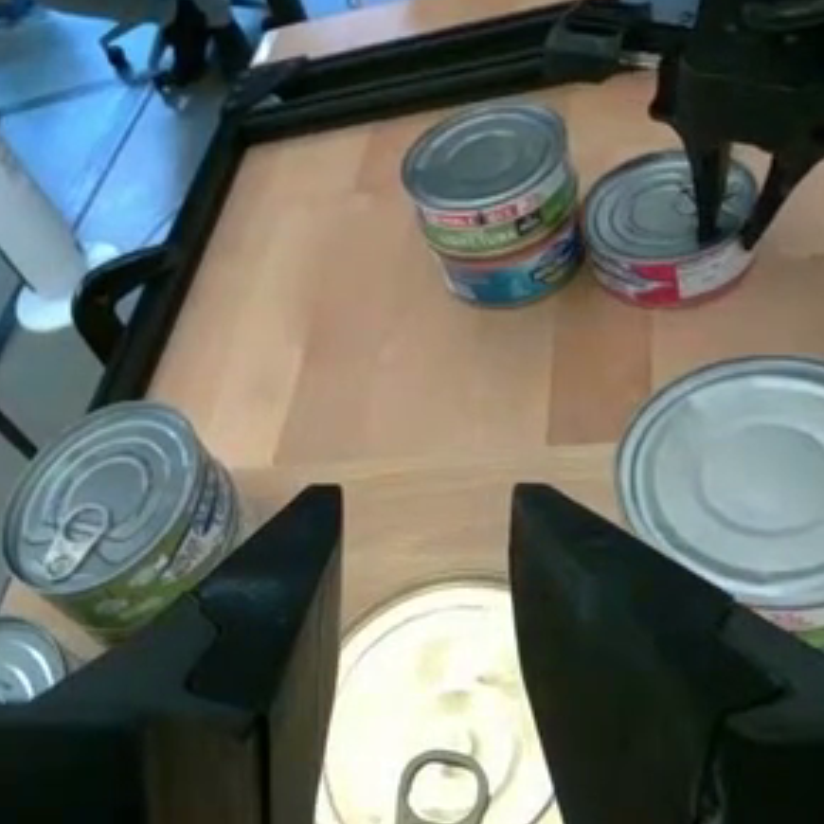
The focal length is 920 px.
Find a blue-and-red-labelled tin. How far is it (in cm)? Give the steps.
Pixel: (510, 279)
Endpoints: (449, 287), (581, 253)
Size in pixels = √((581 − 449)² + (287 − 253)²) = 136 px
Real size ≈ 7.1 cm
Depth = focal length × real size / size in pixels = 920 × 7.1 / 136 = 48.0 cm
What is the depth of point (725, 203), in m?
0.435
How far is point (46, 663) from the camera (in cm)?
30.4
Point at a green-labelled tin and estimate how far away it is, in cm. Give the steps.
Pixel: (123, 510)
Endpoints: (44, 593), (197, 440)
Size in pixels = √((197 − 44)² + (593 − 440)²) = 216 px
Real size ≈ 7.7 cm
Depth = focal length × real size / size in pixels = 920 × 7.7 / 216 = 32.8 cm
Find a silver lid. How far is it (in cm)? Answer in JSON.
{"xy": [779, 467], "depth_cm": 26.2}
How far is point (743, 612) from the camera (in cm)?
7.1
